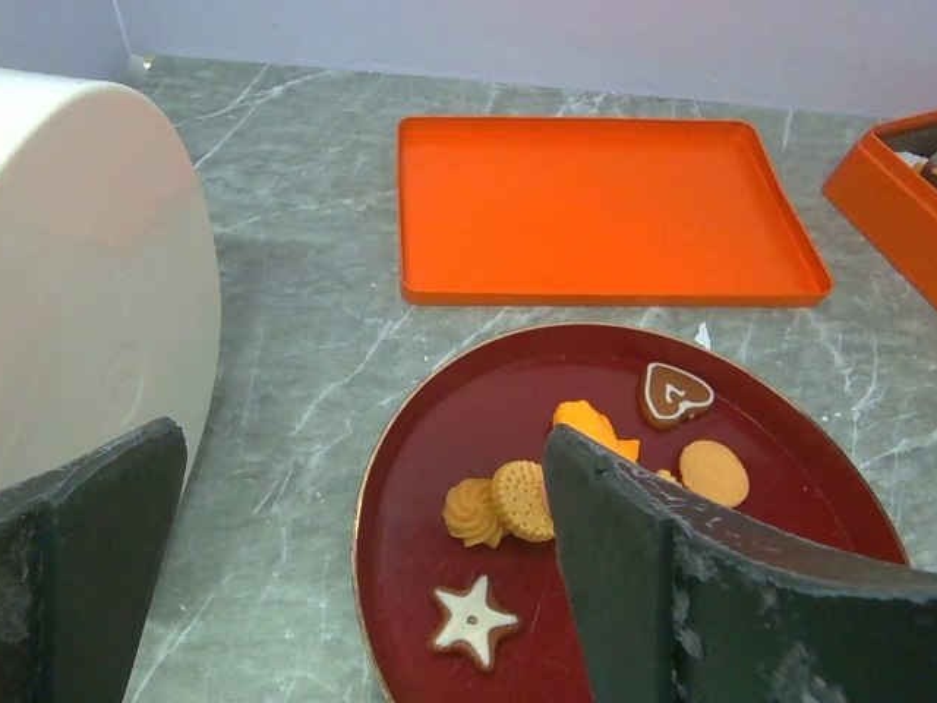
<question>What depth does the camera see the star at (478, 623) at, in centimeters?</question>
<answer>Roughly 33.0 centimeters</answer>
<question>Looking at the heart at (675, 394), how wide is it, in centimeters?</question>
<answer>Roughly 4.1 centimeters</answer>
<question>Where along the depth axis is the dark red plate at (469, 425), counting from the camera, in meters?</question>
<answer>Roughly 0.406 meters</answer>
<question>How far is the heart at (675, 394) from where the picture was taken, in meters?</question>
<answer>Roughly 0.409 meters</answer>
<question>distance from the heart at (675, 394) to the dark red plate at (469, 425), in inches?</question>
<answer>Roughly 5.4 inches</answer>
